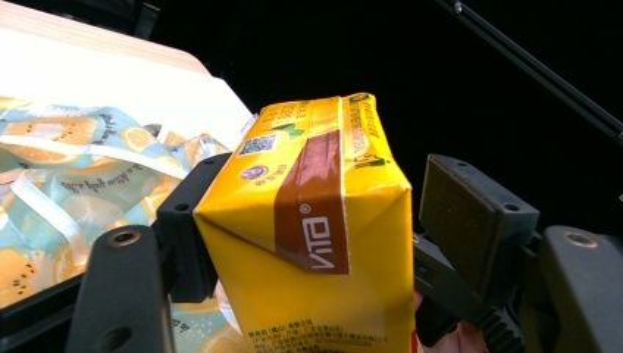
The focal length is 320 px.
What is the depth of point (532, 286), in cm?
6.6
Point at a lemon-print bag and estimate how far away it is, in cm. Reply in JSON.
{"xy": [94, 169], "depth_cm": 17.0}
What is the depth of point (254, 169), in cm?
7.3
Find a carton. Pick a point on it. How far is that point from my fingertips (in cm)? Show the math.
Where the fingertips would meet: at (340, 182), depth ≈ 11.2 cm
Carton: at (303, 209), depth ≈ 6.7 cm
Forward = object depth - fingertip depth = 6.7 - 11.2 = -4.5 cm
Right of the fingertips ≈ -1.2 cm
Down from the fingertips ≈ 0.5 cm
Total distance = √(forward² + right² + down²) = √((-4.5)² + (-1.2)² + 0.5²) = 4.7 cm
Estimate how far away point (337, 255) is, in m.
0.07
